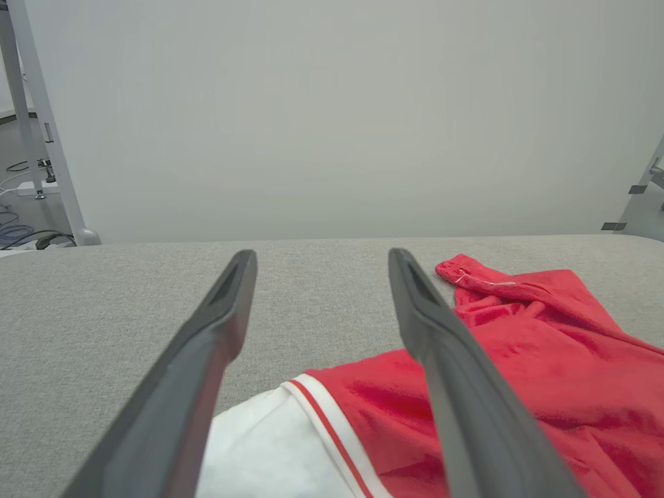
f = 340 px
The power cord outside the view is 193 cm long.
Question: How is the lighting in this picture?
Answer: The lighting is bright, soft and fairly even.

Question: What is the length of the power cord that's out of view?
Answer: The power cord is 193 cm long.

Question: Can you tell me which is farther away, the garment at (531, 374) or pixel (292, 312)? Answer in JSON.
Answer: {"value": "pixel (292, 312)"}

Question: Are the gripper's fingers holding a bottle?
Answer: No, there's no bottle.

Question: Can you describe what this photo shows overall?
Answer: Two dark grey gripper fingers reach over a grey textured surface. A red piece of clothing with a white section and red-and-white striped trim lies crumpled at the lower right. A plain pale panel stands behind the surface, with some cables visible on the floor at the left.

